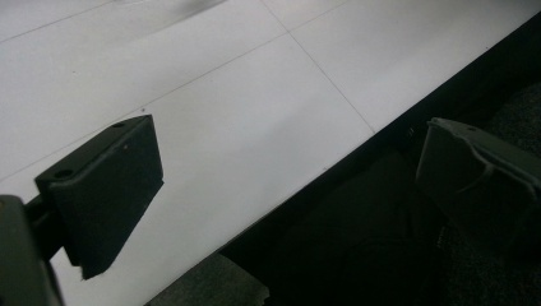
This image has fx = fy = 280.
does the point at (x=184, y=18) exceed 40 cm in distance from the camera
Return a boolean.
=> False
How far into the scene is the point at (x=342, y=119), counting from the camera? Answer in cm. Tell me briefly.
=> Somewhere near 21 cm.
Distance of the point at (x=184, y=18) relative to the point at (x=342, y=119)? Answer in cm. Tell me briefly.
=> Around 14 cm, point to point.
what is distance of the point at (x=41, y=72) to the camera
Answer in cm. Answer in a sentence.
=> It's 18 cm away.
